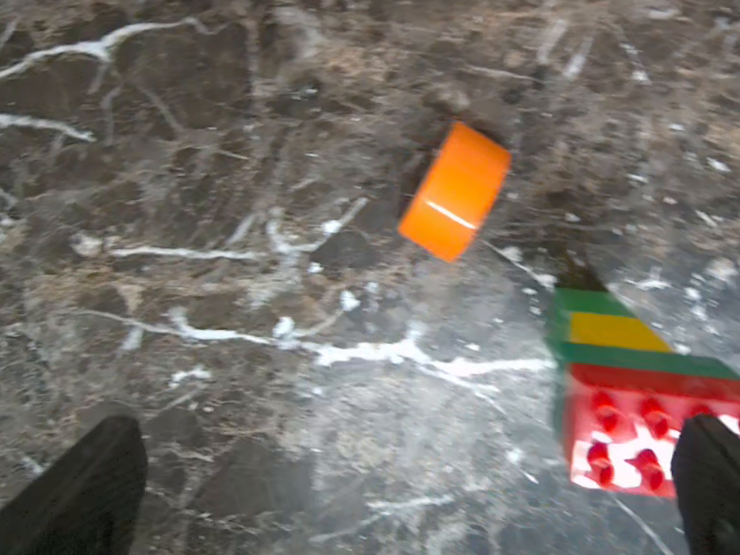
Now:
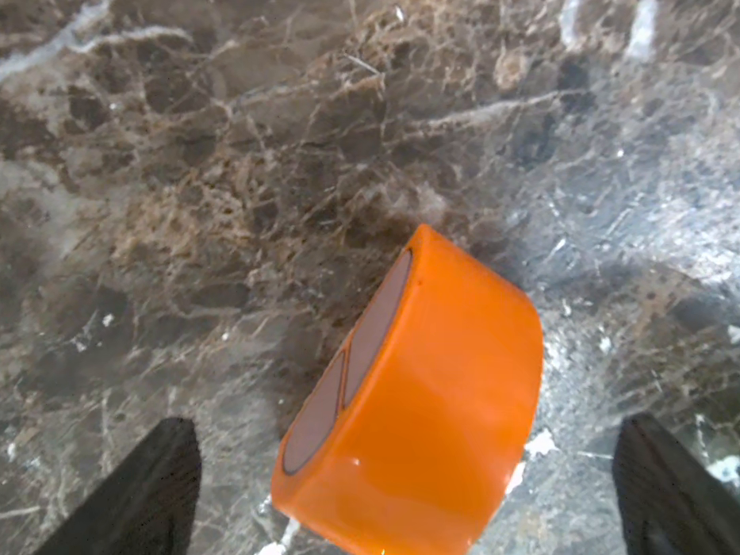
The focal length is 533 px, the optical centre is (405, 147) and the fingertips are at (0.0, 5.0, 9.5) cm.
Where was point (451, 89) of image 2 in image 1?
[487, 57]
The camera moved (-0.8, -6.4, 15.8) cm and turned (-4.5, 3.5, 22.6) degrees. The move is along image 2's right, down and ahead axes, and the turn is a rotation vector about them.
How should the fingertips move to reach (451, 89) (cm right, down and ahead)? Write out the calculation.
Same point in image 1: (487, 57)
Lens distortion: small, but non-square pixels can throw off triangulation
Estimated depth ≈ 12.3 cm
Right of the camera = (x - centre x) * depth / focal length = (451 - 405) * 12.3 / 533 = 1.1 cm
Down from the camera = (y - centre y) * depth / focal length = (89 - 147) * 12.3 / 533 = -1.3 cm
Offset = (right, down, depth) - fingertips = (1.1, -1.3, 12.3) - (0.0, 5.0, 9.5) = (1.1, -6.3, 2.8) cm
Would the fingertips close on that exact spot? no
